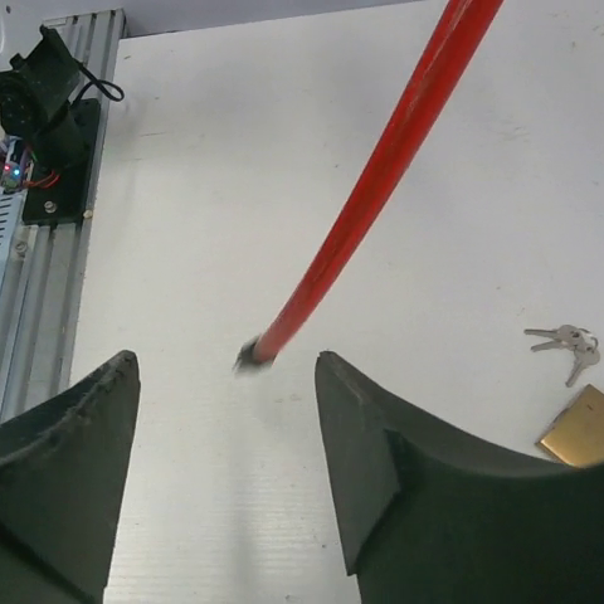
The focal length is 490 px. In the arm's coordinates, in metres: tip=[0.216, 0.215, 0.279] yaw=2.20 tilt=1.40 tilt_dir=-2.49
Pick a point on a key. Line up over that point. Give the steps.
Key: pixel (588, 355)
Going straight down, the gripper lands at: (271, 498)
Error right in the picture: about 0.266 m
Error up in the picture: about 0.107 m
Picture right, in the arm's axes = (cos(yaw), sin(yaw)) = (cos(2.20), sin(2.20)) = (-0.589, 0.808)
Picture up, in the arm's axes = (-sin(yaw), cos(yaw)) = (-0.808, -0.589)
Move = error right * picture right + error up * picture up = 0.266 * (-0.589, 0.808) + 0.107 * (-0.808, -0.589) = (-0.243, 0.152) m
New position = tip + move = (0.216, 0.215) + (-0.243, 0.152) = (-0.027, 0.367) m
Distance to move = sqrt((-0.243)^2 + 0.152^2) = 0.287 m
Lined up already (within 0.02 m)? 0.287 >= 0.02, so no
